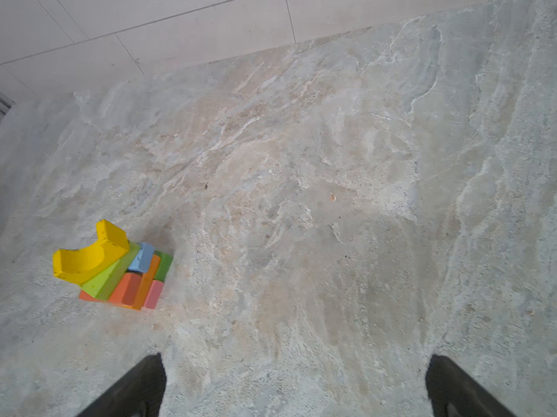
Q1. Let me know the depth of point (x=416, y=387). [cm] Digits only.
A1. 21.1

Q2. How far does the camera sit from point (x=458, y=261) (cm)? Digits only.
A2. 24.5

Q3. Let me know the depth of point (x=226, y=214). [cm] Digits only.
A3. 35.2

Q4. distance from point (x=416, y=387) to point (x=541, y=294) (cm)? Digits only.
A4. 13.0

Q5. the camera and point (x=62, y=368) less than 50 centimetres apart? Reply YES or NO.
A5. YES

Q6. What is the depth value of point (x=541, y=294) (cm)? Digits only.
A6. 21.4

